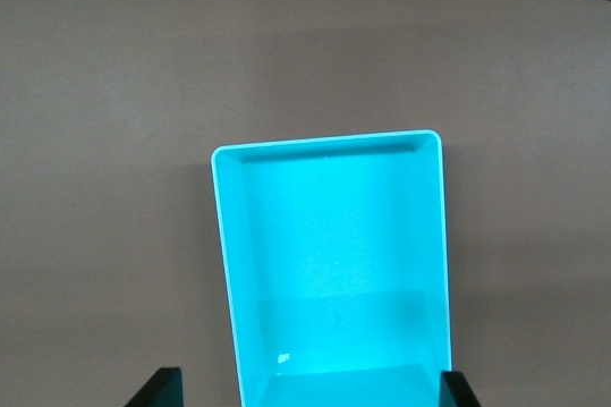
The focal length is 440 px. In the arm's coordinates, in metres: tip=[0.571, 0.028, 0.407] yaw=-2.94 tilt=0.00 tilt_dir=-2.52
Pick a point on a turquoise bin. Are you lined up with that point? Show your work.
Turquoise bin: at (332, 221)
Where the gripper would land: (331, 231)
Error right in the picture ≈ 0.003 m
Error up in the picture ≈ 0.013 m
Picture right, in the arm's axes = (cos(yaw), sin(yaw)) = (cos(-2.94), sin(-2.94)) = (-0.980, -0.200)
Picture up, in the arm's axes = (-sin(yaw), cos(yaw)) = (0.200, -0.980)
Move = error right × picture right + error up × picture up = 0.003 × (-0.980, -0.200) + 0.013 × (0.200, -0.980) = (0.000, -0.013) m
New position = tip + move = (0.571, 0.028) + (0.000, -0.013) = (0.571, 0.015) m
Distance to move = √(0.000² + (-0.013)²) = 0.013 m
Lined up (within 0.02 m)? 0.013 < 0.02, so yes
